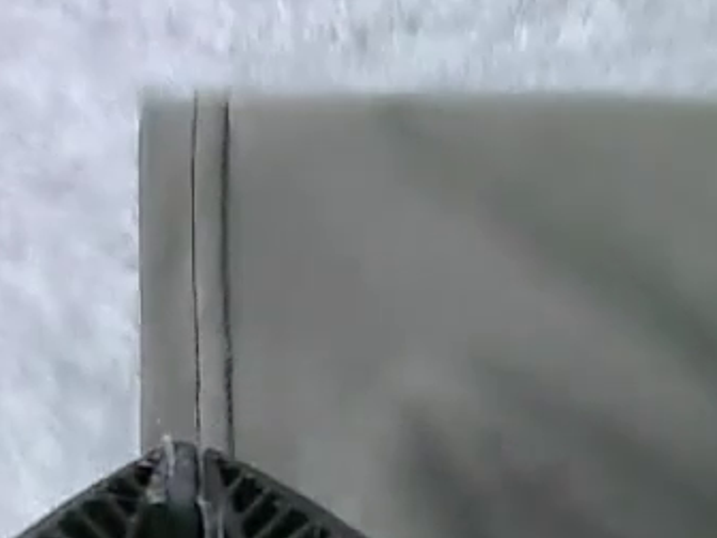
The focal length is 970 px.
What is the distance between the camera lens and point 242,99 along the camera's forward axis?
8.46 inches

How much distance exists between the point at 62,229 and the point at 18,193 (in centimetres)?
1.4

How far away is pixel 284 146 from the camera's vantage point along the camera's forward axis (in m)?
0.212

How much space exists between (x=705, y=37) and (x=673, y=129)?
0.022 meters

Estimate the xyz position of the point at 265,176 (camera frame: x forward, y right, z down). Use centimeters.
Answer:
(21.0, -2.0, -2.0)

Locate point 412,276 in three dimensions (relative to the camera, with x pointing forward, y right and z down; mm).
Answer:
(203, 11, 2)

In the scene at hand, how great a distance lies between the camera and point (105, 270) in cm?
20.8

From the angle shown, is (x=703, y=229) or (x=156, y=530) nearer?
(x=156, y=530)

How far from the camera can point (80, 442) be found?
19.8 cm

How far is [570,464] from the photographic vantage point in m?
0.193

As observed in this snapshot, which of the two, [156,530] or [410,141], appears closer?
[156,530]

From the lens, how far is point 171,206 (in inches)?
8.20

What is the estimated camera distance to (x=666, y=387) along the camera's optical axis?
0.643 feet

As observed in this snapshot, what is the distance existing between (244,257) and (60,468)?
59 millimetres

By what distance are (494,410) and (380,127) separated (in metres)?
0.064

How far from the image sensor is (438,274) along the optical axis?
0.666 feet

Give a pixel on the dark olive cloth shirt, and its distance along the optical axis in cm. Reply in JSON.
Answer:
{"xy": [583, 368], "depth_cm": 19.7}
